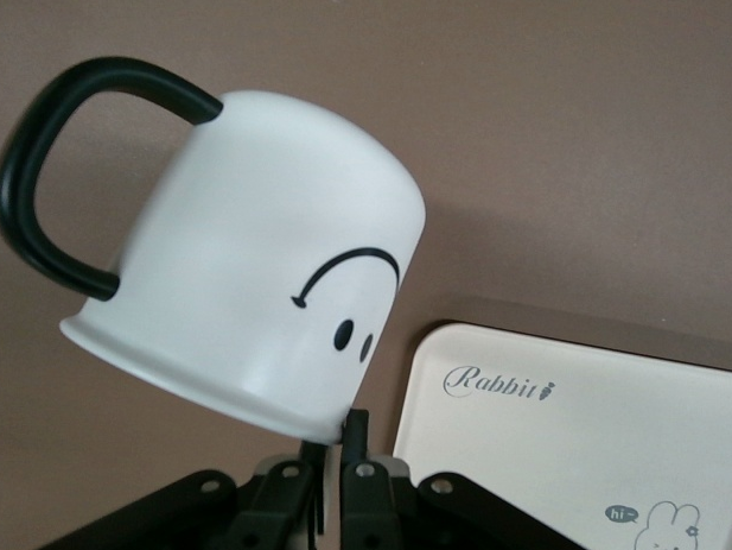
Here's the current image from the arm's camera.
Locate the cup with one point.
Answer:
(252, 279)
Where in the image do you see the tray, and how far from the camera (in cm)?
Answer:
(578, 440), 36.7 centimetres
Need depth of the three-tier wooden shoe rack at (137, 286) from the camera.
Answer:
Not in the image
